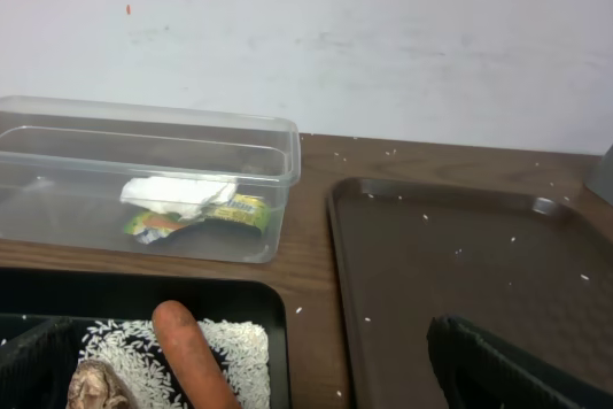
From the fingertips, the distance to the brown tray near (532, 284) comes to 361 mm.
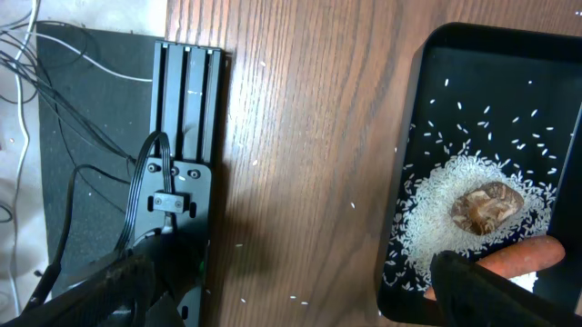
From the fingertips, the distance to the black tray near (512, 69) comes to 296 mm.
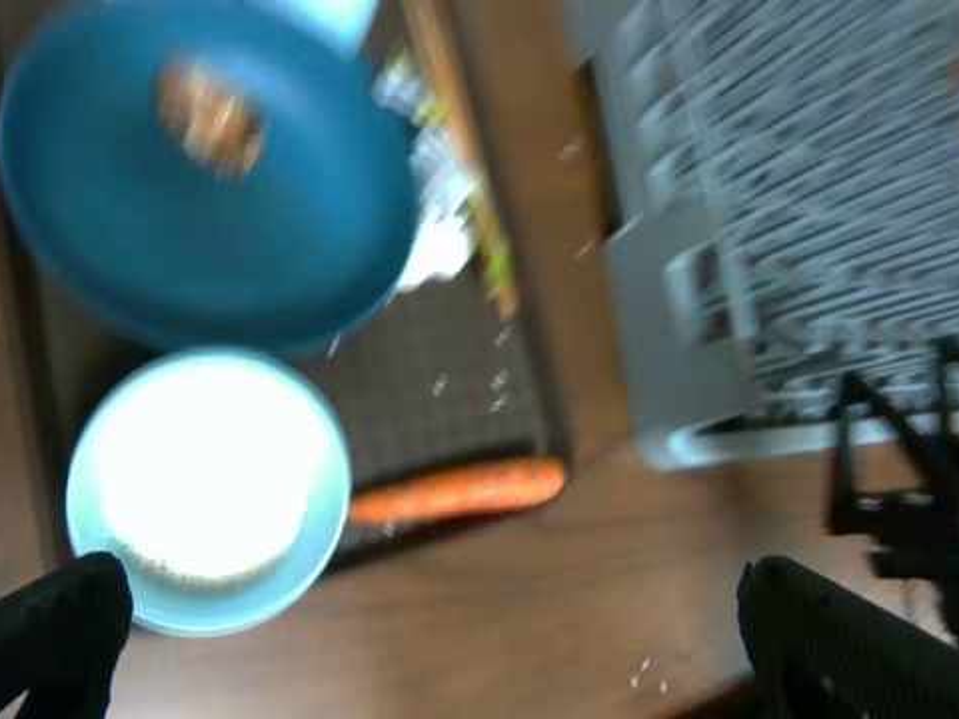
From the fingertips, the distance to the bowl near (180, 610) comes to 232 mm.
